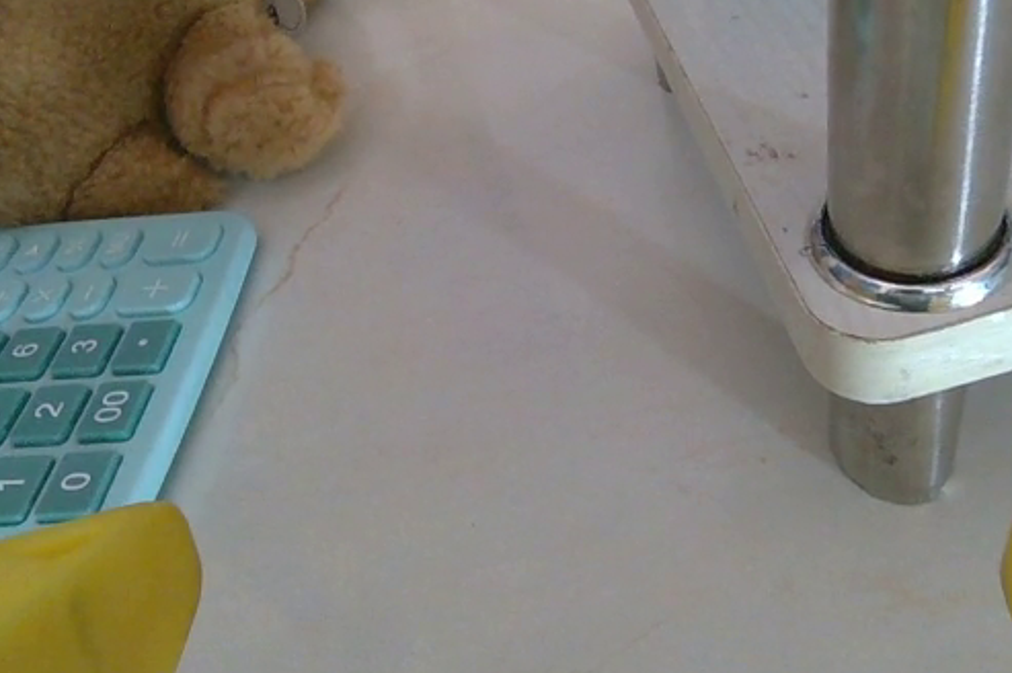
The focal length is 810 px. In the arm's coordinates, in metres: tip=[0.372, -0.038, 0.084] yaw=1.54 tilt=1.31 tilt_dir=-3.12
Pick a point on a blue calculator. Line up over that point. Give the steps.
Blue calculator: pixel (74, 335)
Spot straight below the gripper: below the picture
Offset right in the picture ≈ -0.160 m
Offset up in the picture ≈ 0.106 m
Picture right, in the arm's axes = (cos(yaw), sin(yaw)) = (cos(1.54), sin(1.54)) = (0.031, 1.000)
Picture up, in the arm's axes = (-sin(yaw), cos(yaw)) = (-1.000, 0.031)
Move = offset right × picture right + offset up × picture up = -0.160 × (0.031, 1.000) + 0.106 × (-1.000, 0.031) = (-0.111, -0.157) m
New position = tip + move = (0.372, -0.038) + (-0.111, -0.157) = (0.261, -0.195) m
Distance to move = √((-0.111)² + (-0.157)²) = 0.192 m
Lined up before the move (within 0.02 m)? 0.192 ≥ 0.02, so no
